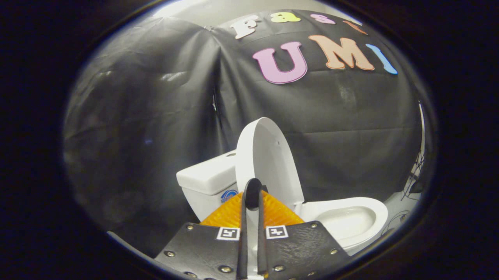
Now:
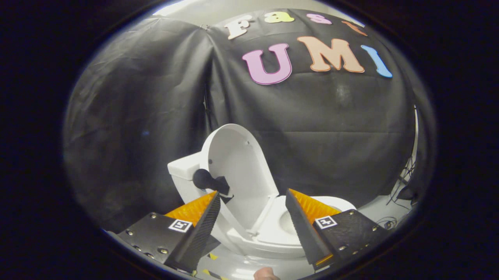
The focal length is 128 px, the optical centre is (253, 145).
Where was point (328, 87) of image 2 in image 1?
[344, 85]
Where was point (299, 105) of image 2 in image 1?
[317, 104]
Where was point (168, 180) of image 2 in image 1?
[177, 192]
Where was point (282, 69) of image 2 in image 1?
[297, 67]
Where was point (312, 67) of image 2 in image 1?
[327, 64]
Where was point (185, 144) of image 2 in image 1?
[195, 149]
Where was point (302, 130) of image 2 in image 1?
[322, 130]
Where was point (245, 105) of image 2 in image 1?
[259, 106]
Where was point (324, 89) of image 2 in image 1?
[340, 87]
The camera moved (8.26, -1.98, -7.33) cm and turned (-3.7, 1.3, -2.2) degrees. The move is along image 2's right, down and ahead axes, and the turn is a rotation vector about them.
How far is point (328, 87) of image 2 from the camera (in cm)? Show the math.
Same point in image 1: (344, 85)
Lens distortion: too large to triangulate
Depth ≈ 54.1 cm
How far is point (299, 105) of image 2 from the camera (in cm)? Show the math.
Same point in image 1: (317, 104)
Lens distortion: too large to triangulate
Depth ≈ 65.3 cm
